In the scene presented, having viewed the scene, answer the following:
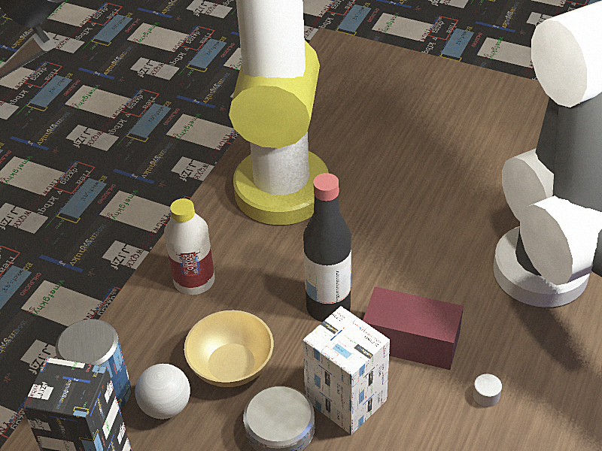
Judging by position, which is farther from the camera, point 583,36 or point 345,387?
point 345,387

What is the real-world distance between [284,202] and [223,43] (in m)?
1.784

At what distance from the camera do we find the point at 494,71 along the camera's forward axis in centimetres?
169.6

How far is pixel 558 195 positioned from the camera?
3.691 feet

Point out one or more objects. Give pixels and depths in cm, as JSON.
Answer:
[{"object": "ball", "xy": [162, 391], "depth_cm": 119.8}, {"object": "bottle", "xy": [326, 252], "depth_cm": 123.7}]

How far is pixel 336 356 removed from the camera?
3.756 ft

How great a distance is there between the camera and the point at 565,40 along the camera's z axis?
1055 millimetres

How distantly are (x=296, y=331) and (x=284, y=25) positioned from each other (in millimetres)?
398

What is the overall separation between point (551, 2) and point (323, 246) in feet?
7.437

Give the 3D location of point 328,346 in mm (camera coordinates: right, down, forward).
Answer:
(32, 140, 1155)

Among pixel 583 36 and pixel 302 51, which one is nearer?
pixel 583 36

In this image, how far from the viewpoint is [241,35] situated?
4.221 feet

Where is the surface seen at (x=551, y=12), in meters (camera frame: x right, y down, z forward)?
(0.796, -0.677, 3.192)

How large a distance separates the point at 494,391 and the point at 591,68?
1.363 ft

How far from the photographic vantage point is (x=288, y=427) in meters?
1.187

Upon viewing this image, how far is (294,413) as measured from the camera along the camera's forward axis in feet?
3.938

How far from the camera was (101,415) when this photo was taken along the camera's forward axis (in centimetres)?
107.3

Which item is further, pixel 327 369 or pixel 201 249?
pixel 201 249
